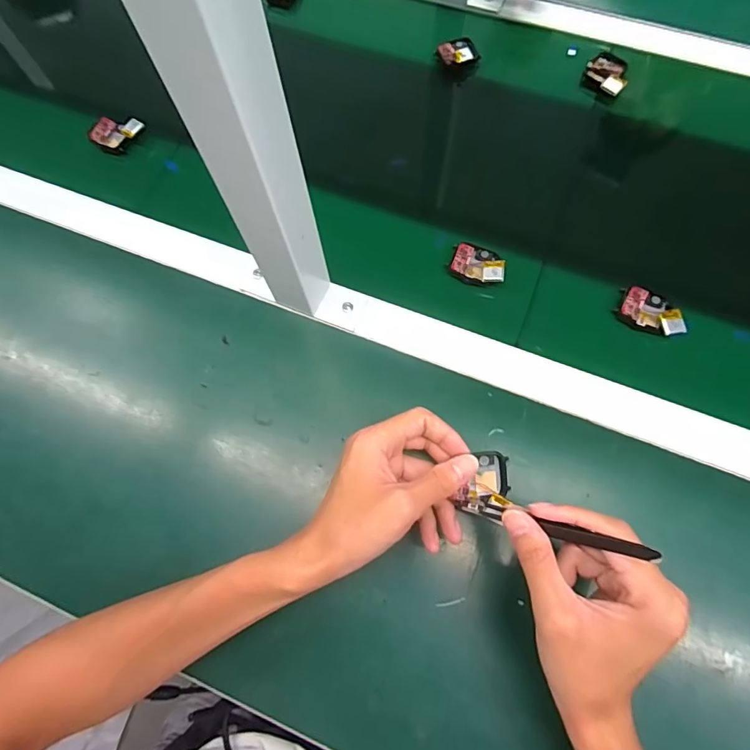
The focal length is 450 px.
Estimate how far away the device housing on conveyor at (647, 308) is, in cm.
41.2
